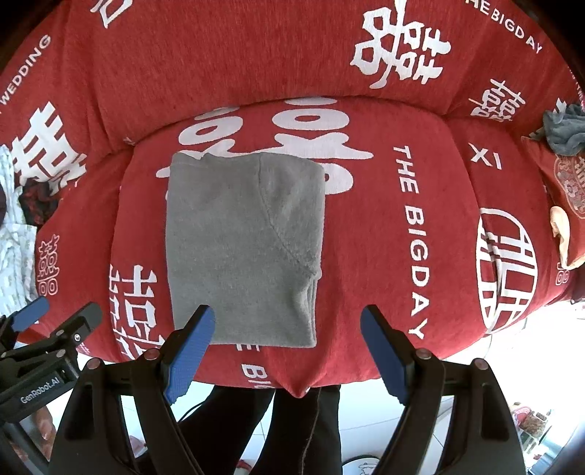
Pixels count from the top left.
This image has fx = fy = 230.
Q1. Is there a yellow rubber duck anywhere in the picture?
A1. No, there is no rubber duck in view.

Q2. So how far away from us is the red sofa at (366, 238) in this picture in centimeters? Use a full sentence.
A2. In this image, the depth of the red sofa at (366, 238) is roughly 30.6 cm.

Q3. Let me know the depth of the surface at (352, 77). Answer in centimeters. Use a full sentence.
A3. The estimated depth of the surface at (352, 77) from the camera is 29.2 cm.

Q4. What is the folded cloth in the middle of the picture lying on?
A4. The folded cloth is lying on a red fabric surface printed with white characters.

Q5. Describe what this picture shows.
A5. A folded grey cloth lies on a red fabric seat printed with white characters and letters, with black gripper arms with blue tips and a person's dark-clothed legs near the bottom.

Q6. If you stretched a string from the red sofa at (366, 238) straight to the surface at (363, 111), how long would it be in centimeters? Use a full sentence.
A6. The distance separating the red sofa at (366, 238) and the surface at (363, 111) is roughly 25.6 cm.

